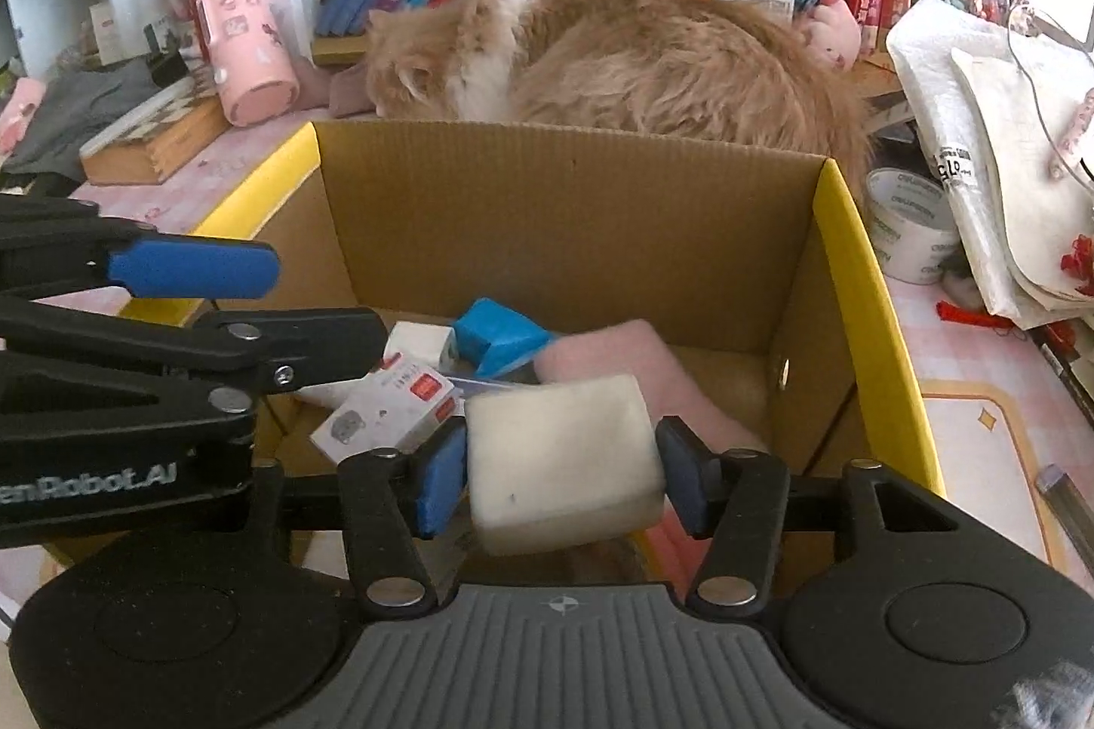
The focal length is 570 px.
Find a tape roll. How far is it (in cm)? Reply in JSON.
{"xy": [911, 229], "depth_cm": 30.8}
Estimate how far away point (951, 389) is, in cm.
25.7
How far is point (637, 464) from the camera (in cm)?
12.0
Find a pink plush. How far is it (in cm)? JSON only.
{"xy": [828, 27], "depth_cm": 46.7}
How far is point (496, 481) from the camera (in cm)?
11.9
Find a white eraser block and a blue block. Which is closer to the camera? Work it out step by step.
White eraser block: pixel (563, 459), depth ≈ 12.2 cm
Blue block: pixel (496, 337), depth ≈ 25.9 cm
Depths: 12.2 < 25.9
Answer: white eraser block
